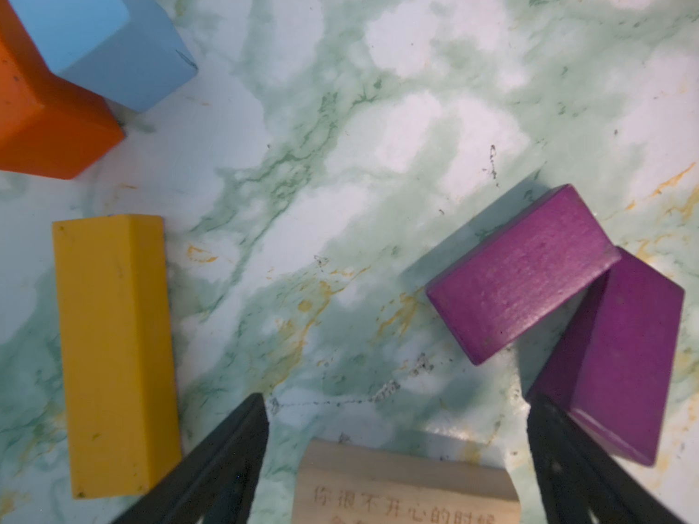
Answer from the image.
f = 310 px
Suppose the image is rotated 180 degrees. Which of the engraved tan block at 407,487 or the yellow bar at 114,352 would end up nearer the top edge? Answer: The engraved tan block
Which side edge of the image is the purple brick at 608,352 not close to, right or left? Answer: Left
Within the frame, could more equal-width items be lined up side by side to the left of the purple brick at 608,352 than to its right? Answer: Yes
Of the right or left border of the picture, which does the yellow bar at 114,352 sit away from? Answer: Right
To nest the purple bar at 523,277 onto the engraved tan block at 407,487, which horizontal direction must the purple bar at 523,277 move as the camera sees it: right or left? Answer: Left
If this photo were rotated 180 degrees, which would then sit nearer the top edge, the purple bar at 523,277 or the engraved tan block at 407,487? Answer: The engraved tan block
